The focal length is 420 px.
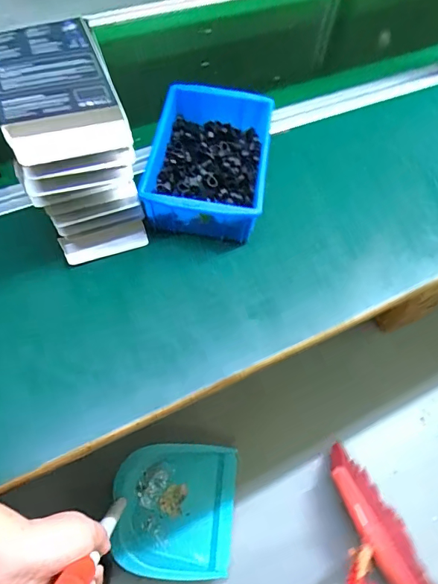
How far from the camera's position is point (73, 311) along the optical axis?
440mm

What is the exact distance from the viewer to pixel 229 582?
0.995m

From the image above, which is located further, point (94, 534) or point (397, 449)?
point (397, 449)

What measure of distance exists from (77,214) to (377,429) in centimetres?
102.1

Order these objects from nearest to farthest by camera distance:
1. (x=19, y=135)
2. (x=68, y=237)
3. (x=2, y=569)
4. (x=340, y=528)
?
(x=2, y=569)
(x=19, y=135)
(x=68, y=237)
(x=340, y=528)

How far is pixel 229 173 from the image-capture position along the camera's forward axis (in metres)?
0.503

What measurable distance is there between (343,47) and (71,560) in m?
1.159

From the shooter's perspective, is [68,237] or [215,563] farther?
[215,563]

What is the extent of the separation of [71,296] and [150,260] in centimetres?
9.4

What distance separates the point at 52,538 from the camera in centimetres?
33.7

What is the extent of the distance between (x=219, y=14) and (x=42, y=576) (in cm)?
91.4

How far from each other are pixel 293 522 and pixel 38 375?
88.4cm

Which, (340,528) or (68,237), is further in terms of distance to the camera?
(340,528)

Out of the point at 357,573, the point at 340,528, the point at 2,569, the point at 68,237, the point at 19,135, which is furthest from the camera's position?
the point at 340,528

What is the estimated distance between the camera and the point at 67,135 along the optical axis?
35.8 centimetres

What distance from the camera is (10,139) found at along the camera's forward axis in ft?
1.137

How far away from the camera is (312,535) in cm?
103.3

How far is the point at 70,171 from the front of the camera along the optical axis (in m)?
0.352

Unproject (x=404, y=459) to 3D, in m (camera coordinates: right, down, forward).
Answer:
(0.494, 0.447, 1.121)

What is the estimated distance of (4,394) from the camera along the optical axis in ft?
1.297

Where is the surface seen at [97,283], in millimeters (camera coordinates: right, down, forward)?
(-133, -9, 463)

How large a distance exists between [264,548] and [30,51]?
3.605 feet

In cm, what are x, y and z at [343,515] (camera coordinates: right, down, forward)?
(30.6, 55.0, 104.0)
